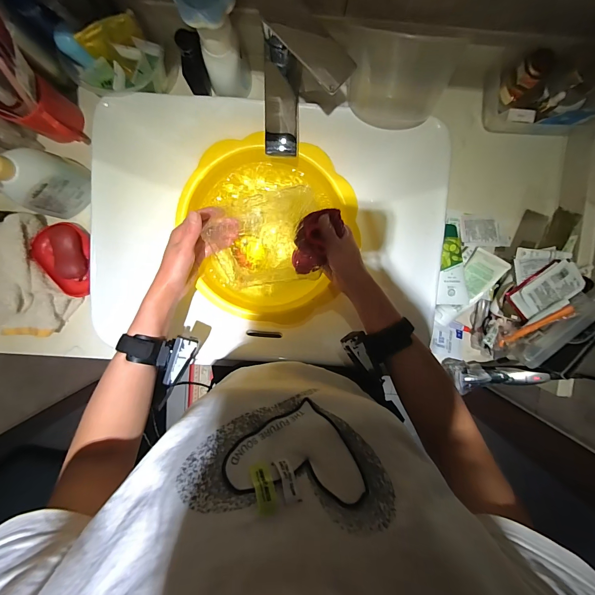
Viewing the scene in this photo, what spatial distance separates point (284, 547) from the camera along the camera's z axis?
7.80 inches

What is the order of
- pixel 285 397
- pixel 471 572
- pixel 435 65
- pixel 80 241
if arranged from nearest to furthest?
pixel 471 572 → pixel 285 397 → pixel 435 65 → pixel 80 241

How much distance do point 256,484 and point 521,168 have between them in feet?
2.078

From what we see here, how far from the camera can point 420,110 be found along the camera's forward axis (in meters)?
0.451

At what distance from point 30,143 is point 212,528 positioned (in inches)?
24.93

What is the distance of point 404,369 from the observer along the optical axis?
16.54 inches

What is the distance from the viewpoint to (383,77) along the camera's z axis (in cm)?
42.2

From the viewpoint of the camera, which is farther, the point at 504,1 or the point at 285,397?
the point at 504,1

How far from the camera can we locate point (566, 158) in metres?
0.532

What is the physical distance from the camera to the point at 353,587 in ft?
0.604

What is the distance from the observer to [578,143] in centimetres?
51.1

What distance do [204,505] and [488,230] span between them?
0.582 m

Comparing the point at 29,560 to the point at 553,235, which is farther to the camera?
the point at 553,235

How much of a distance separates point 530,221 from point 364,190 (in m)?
0.299

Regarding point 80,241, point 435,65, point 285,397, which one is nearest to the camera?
point 285,397

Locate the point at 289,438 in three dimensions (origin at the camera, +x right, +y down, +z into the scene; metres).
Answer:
(-0.007, 0.126, 0.276)

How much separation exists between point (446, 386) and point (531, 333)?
0.244 meters

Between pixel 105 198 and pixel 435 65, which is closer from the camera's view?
pixel 435 65

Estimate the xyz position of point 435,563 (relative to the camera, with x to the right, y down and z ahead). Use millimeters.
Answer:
(89, 173, 200)

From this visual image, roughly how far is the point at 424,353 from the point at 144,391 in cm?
37.0

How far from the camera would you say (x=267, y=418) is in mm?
289

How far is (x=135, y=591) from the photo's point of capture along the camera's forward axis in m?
0.174

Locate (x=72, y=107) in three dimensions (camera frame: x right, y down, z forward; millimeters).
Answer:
(-371, -313, 509)
